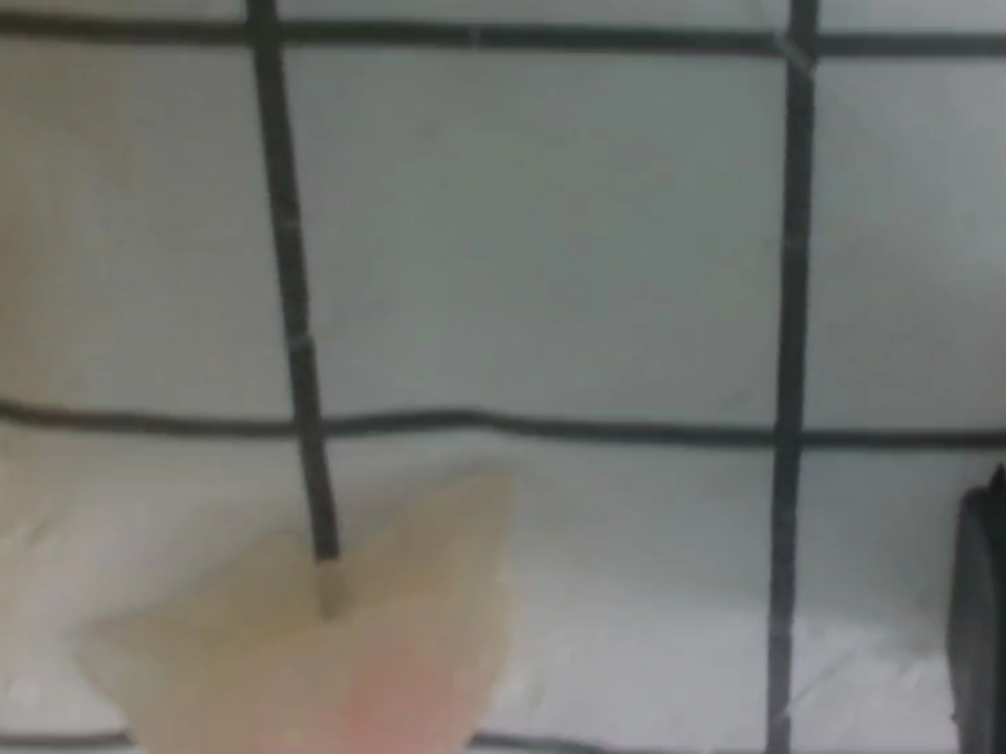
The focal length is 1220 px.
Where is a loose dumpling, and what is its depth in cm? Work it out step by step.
Position in the image: (362, 648)
Edges: (130, 613), (513, 613)
Size in pixels = 513 − 130 = 383 px
True size ≈ 4.2 cm
Depth = focal length × true size ÷ size in pixels = 1220 × 4.2 ÷ 383 = 13.4 cm
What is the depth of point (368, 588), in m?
0.127
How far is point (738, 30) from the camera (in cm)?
11.2
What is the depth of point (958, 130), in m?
0.114
